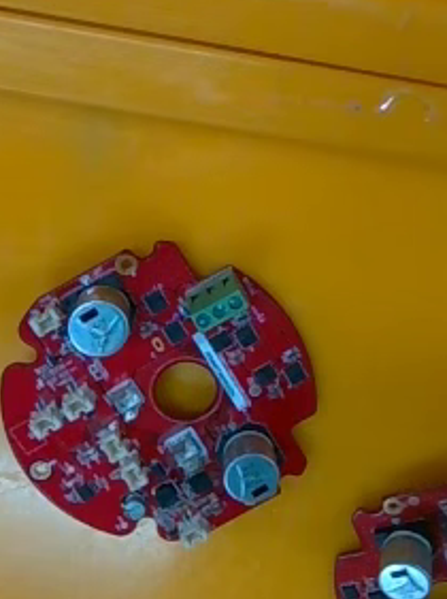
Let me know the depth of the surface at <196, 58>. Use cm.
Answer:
15.8
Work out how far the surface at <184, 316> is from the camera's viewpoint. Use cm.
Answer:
24.2
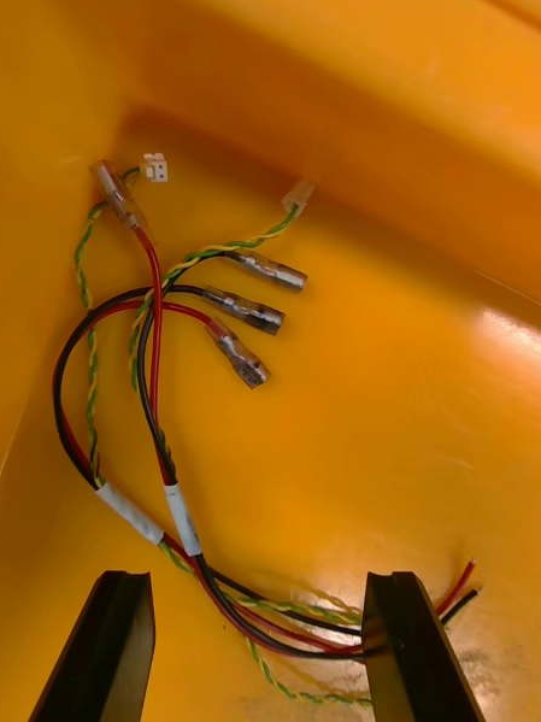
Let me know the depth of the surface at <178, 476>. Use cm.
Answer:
13.9
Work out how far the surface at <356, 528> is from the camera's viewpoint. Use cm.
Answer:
14.5
